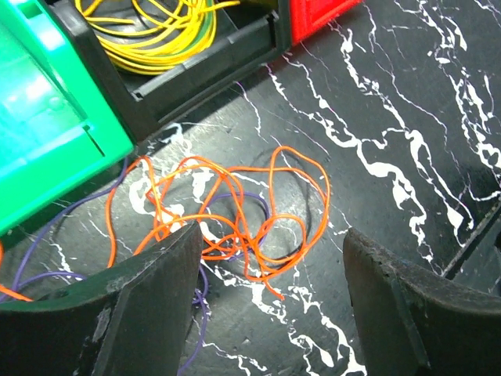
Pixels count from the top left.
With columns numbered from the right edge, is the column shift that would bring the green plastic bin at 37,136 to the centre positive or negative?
negative
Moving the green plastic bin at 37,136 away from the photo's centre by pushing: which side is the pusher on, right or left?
right
